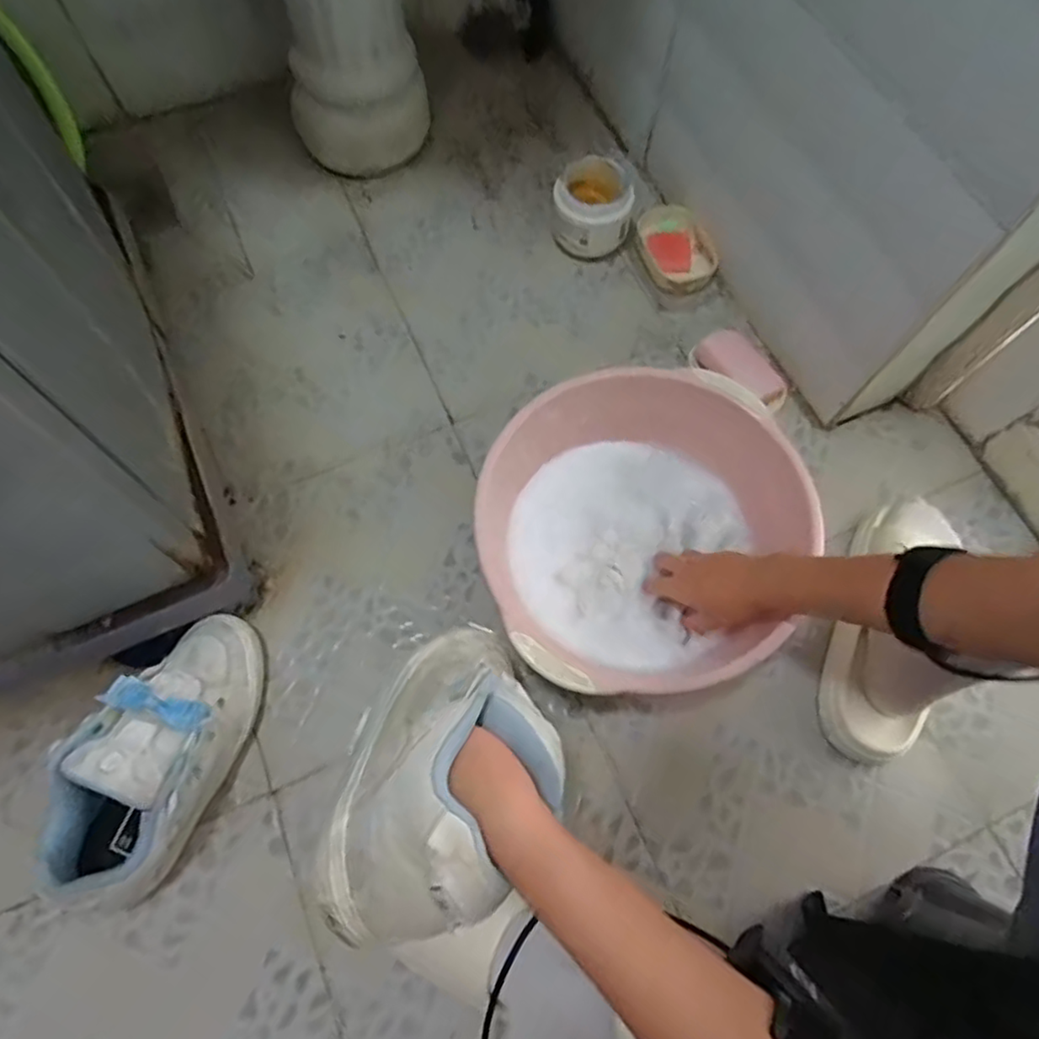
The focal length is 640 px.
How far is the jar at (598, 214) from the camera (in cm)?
83.6
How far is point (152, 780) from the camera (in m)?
0.507
